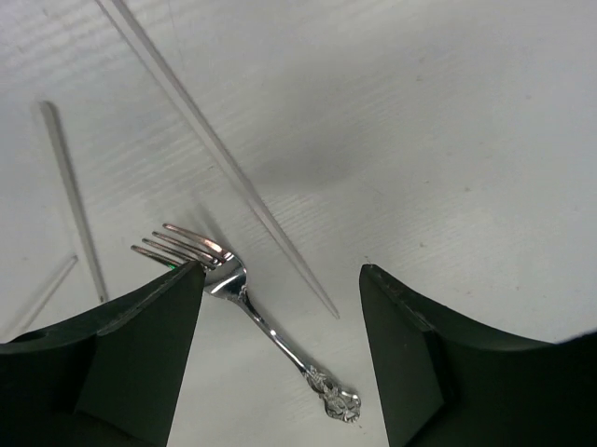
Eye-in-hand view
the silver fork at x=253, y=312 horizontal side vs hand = Left
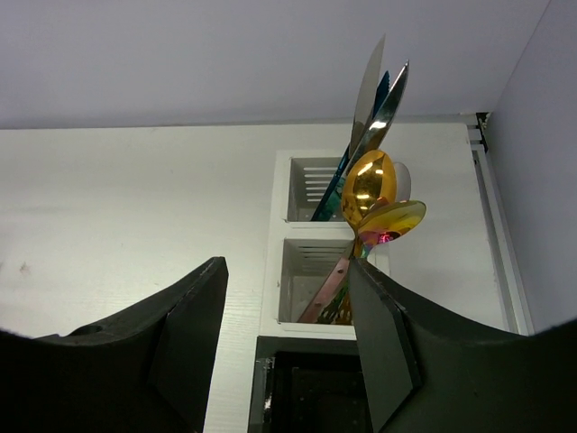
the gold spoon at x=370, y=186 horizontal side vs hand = Right
